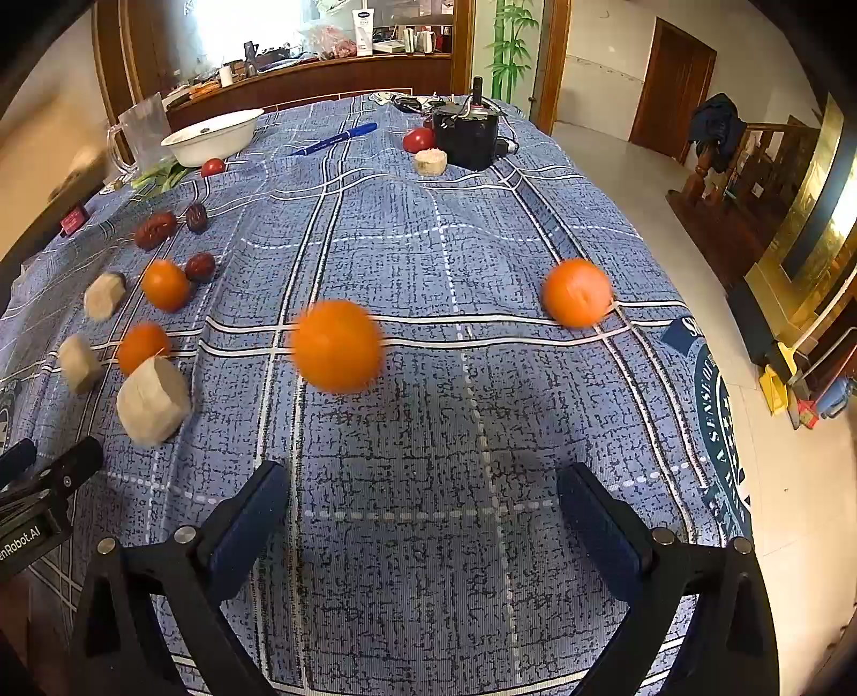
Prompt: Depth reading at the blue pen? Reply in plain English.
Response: The blue pen sits 30.0 cm from the camera.

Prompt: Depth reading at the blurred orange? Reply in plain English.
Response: The blurred orange sits 10.6 cm from the camera.

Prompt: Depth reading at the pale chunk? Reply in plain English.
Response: The pale chunk sits 10.0 cm from the camera.

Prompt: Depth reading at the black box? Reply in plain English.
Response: The black box sits 22.0 cm from the camera.

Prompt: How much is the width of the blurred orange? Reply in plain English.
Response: From the image, the width of the blurred orange is estimated at 3.3 cm.

